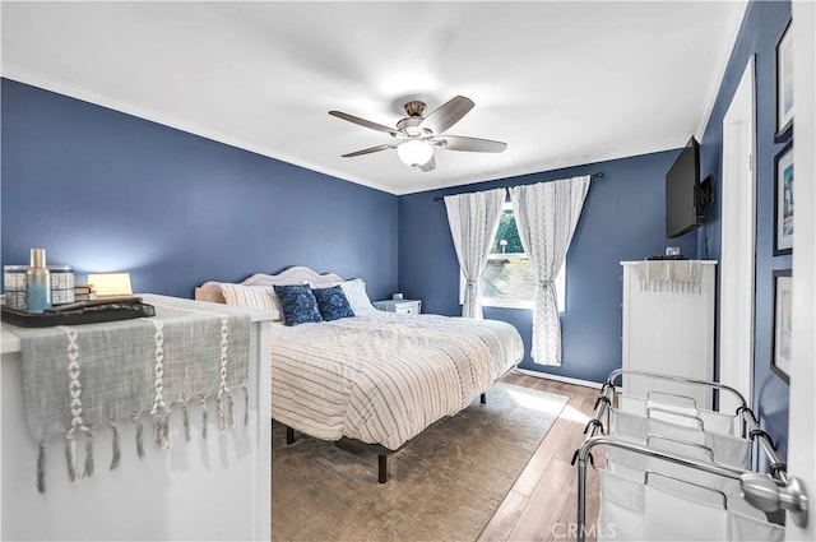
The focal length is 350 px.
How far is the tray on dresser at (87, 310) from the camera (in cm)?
85.4
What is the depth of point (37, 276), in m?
0.866
